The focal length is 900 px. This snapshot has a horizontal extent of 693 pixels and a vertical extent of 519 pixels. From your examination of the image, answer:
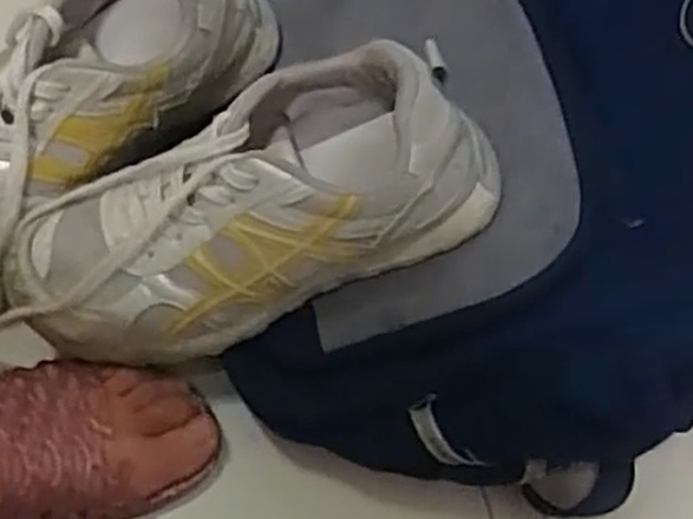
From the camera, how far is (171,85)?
1.558 ft

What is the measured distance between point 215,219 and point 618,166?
208mm

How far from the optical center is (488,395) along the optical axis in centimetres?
42.8

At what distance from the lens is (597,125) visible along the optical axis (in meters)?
0.476

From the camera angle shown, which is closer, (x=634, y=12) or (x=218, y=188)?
(x=218, y=188)

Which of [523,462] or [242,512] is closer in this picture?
[523,462]

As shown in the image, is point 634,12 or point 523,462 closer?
point 523,462

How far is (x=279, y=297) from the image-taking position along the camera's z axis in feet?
1.469

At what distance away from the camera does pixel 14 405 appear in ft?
1.486

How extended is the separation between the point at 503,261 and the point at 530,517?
13.5 centimetres

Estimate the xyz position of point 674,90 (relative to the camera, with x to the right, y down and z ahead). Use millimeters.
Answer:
(171, -88, 462)

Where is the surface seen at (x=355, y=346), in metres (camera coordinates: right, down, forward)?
(0.005, 0.044, 0.458)

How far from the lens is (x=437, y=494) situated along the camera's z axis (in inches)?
18.62

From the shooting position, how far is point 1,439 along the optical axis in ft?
1.401

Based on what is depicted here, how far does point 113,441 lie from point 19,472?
0.154ft

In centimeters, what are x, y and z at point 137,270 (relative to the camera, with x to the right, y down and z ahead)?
(-10.1, 0.5, 44.1)

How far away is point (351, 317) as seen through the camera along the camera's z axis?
465 mm

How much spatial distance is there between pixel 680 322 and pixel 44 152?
331mm

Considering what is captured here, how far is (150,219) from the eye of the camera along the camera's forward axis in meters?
0.440

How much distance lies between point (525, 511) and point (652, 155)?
0.196m

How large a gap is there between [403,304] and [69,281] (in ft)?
0.543
